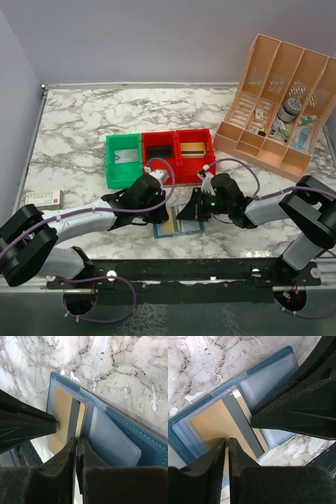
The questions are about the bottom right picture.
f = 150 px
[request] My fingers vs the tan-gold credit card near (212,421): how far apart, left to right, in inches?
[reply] left 0.5
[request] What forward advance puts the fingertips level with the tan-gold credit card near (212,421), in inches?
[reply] 0.5
